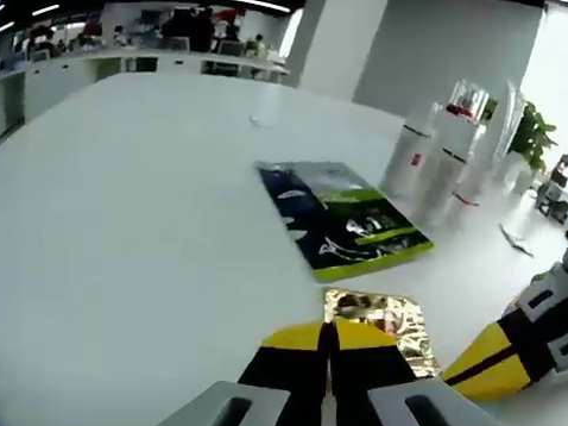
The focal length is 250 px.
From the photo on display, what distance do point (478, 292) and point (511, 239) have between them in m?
0.194

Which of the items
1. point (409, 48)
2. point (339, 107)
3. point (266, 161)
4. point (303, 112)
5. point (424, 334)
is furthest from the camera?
point (409, 48)

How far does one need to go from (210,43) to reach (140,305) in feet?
12.783

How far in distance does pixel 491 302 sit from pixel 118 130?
452mm

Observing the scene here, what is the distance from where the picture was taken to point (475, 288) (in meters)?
0.166

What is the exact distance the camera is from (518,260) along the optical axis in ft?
0.718

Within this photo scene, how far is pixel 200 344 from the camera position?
0.339 ft

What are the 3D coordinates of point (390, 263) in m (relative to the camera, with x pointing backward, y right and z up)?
(-0.175, 0.079, -0.039)

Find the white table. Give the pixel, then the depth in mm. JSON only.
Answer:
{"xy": [134, 226], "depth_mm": 152}

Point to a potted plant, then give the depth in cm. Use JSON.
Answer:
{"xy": [530, 133], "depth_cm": 52.0}

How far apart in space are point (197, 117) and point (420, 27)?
319.9cm

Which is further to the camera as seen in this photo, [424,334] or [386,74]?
[386,74]

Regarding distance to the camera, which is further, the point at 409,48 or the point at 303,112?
the point at 409,48

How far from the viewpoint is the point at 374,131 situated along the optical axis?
54.2cm

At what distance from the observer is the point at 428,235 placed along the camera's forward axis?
221 millimetres

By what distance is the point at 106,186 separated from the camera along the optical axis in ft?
0.574

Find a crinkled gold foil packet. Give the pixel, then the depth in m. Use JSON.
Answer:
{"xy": [389, 320], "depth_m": 0.130}

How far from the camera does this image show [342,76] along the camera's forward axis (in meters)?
2.380

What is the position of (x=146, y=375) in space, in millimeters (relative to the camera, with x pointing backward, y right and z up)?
(-81, -63, -70)

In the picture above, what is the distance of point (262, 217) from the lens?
196 mm
